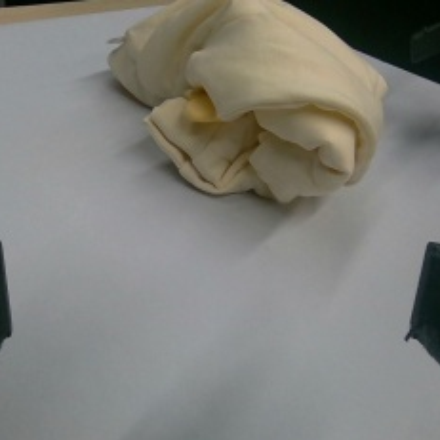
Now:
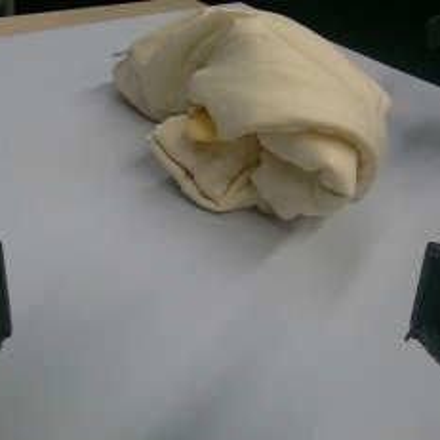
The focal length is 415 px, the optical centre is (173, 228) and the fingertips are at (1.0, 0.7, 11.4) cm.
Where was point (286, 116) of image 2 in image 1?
[285, 93]
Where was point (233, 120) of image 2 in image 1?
[232, 99]
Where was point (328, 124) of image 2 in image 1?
[327, 101]
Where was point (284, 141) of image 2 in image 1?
[283, 120]
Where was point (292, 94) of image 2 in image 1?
[291, 71]
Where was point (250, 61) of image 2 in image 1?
[248, 40]
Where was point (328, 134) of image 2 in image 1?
[327, 111]
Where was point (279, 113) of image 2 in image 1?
[278, 90]
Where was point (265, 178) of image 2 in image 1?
[263, 159]
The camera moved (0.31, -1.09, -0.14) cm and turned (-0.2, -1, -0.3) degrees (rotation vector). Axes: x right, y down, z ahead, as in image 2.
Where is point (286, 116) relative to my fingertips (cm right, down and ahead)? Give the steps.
Same point in image 1: (285, 93)
Lens distortion: small
Corrected for the turn = (285, 93) rotated by (0.2, 1, 0.3) degrees = (294, 91)
Disparity in y = 91 − 116 = -25 px
Pixels from centre = 91 − 228 = -137 px
Depth = (focal length × move down − pixels from centre × move ahead) / disparity = (415 × (-1.09) − (-137) × (-0.14)) / (-25) = (-452.35 − 19.18) / (-25) = -471.53 / (-25) = 18.9 cm
Right of the camera = (x − centre x) × depth / focal length = (286 − 173) × 18.9 / 415 = 5.1 cm
Down from the camera = (y − centre y) × depth / focal length = (116 − 228) × 18.9 / 415 = -5.1 cm
From the fingertips = (right, down, depth) − fingertips = (5.1, -5.1, 18.9) − (1.0, 0.7, 11.4) = (4.1, -5.8, 7.5) cm
If I closed now, would that point be between the fingertips? no
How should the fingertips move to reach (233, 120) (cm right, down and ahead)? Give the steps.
Same point in image 1: (232, 99)
Lens distortion: small
Corrected for the turn = (232, 99) rotated by (0.2, 1, 0.3) degrees = (240, 97)
Disparity in y = 97 − 120 = -23 px
Pixels from centre = 97 − 228 = -131 px
Depth = (focal length × move down − pixels from centre × move ahead) / disparity = (415 × (-1.09) − (-131) × (-0.14)) / (-23) = (-452.35 − 18.34) / (-23) = -470.69 / (-23) = 20.5 cm
Right of the camera = (x − centre x) × depth / focal length = (233 − 173) × 20.5 / 415 = 3.0 cm
Down from the camera = (y − centre y) × depth / focal length = (120 − 228) × 20.5 / 415 = -5.3 cm
From the fingertips = (right, down, depth) − fingertips = (3.0, -5.3, 20.5) − (1.0, 0.7, 11.4) = (2.0, -6.0, 9.1) cm
If I closed now, would that point be between the fingertips? no
